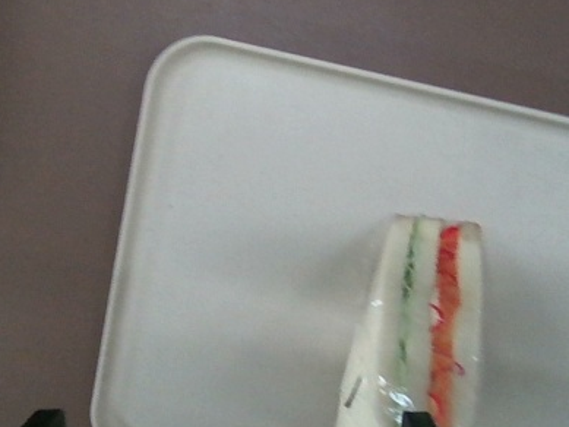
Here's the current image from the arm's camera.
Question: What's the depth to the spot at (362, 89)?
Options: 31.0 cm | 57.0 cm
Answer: 31.0 cm

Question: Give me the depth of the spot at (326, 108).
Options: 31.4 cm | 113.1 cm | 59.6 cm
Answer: 31.4 cm

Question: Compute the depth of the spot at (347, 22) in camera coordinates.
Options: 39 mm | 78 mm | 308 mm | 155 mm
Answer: 308 mm

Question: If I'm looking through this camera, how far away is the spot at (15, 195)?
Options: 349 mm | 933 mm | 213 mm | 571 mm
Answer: 349 mm

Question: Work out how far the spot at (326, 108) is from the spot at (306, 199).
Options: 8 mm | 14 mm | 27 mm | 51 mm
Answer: 51 mm

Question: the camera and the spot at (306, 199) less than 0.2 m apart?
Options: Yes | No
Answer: No

